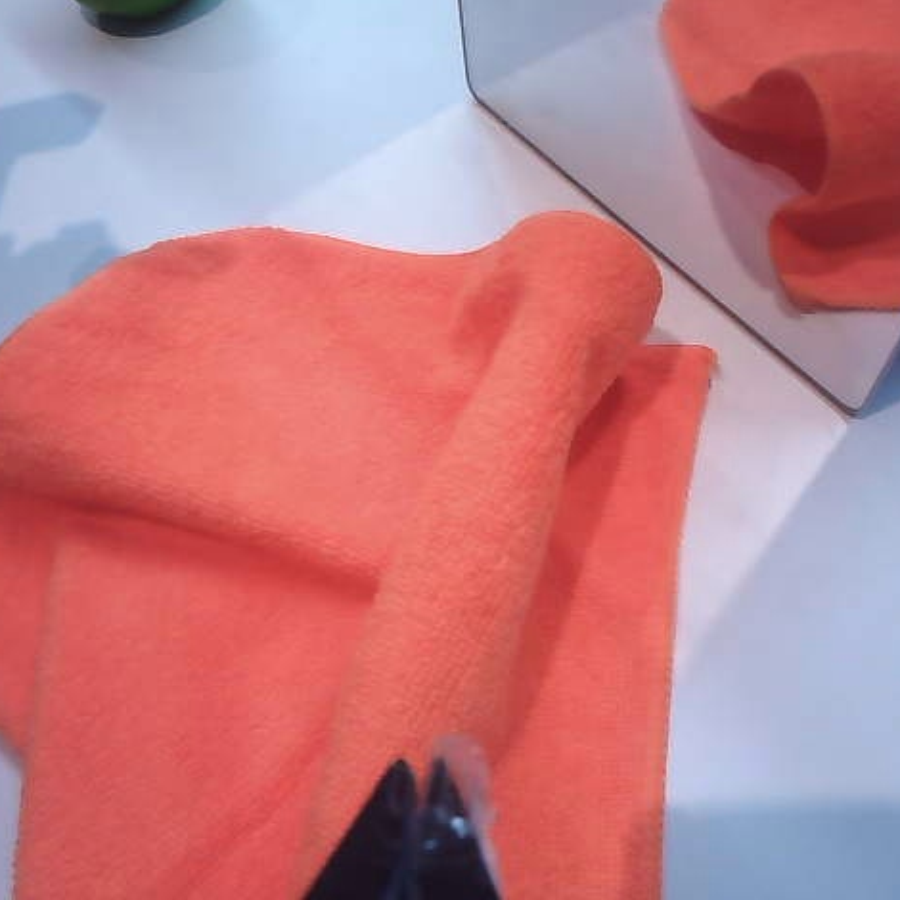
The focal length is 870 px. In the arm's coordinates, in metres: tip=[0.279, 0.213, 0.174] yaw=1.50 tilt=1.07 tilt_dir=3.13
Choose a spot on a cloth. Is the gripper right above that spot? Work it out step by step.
Cloth: at (316, 506)
Where the gripper would land: (530, 865)
Offset right in the picture ≈ -0.061 m
Offset up in the picture ≈ 0.092 m
Picture right, in the arm's axes = (cos(yaw), sin(yaw)) = (cos(1.50), sin(1.50)) = (0.071, 0.997)
Picture up, in the arm's axes = (-sin(yaw), cos(yaw)) = (-0.997, 0.071)
Move = offset right × picture right + offset up × picture up = -0.061 × (0.071, 0.997) + 0.092 × (-0.997, 0.071) = (-0.096, -0.054) m
Goal = tip + move = (0.279, 0.213) + (-0.096, -0.054) = (0.183, 0.159) m
Distance to move = √((-0.096)² + (-0.054)²) = 0.110 m
Lined up (within 0.02 m)? 0.110 ≥ 0.02, so no
